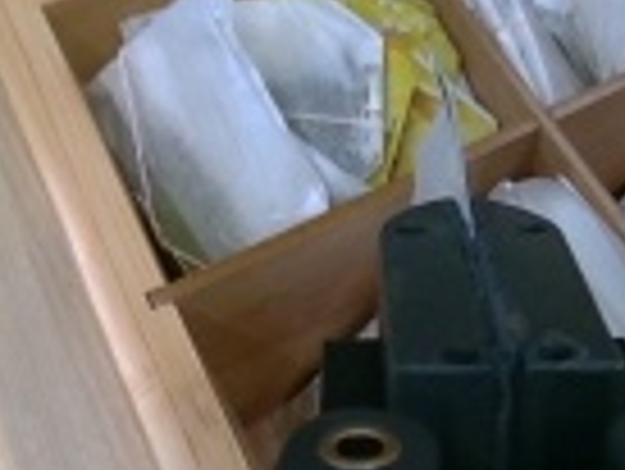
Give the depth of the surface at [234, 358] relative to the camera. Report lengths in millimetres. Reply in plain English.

The surface at [234, 358] has a depth from the camera of 181 millimetres.

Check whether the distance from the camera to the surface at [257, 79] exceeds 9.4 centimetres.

yes

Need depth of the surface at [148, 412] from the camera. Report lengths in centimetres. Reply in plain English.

The estimated depth of the surface at [148, 412] from the camera is 14.8 centimetres.

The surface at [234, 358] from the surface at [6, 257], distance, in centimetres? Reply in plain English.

Going straight from the surface at [234, 358] to the surface at [6, 257] covers 9.4 centimetres.

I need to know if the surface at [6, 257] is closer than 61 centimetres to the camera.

yes

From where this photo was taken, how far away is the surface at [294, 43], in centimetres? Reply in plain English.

In camera coordinates, the surface at [294, 43] has a depth of 18.6 centimetres.

